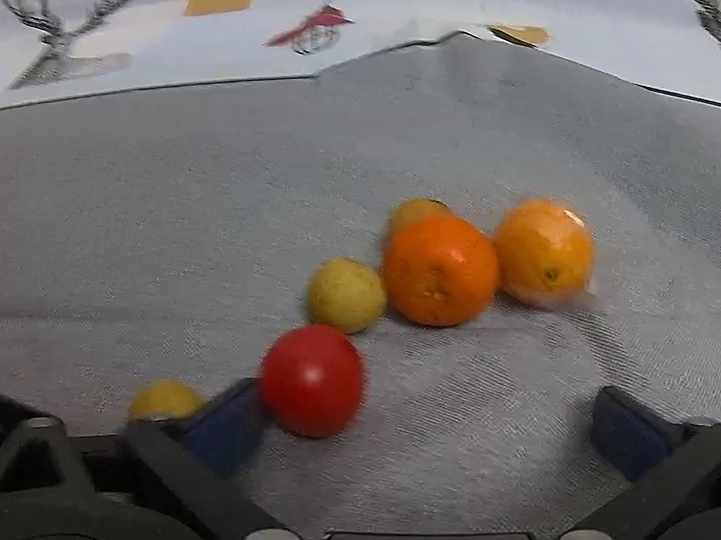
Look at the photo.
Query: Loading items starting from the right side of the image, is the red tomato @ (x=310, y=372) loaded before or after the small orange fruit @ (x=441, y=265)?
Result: after
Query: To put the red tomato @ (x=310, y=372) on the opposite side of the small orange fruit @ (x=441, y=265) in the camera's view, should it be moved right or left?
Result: right
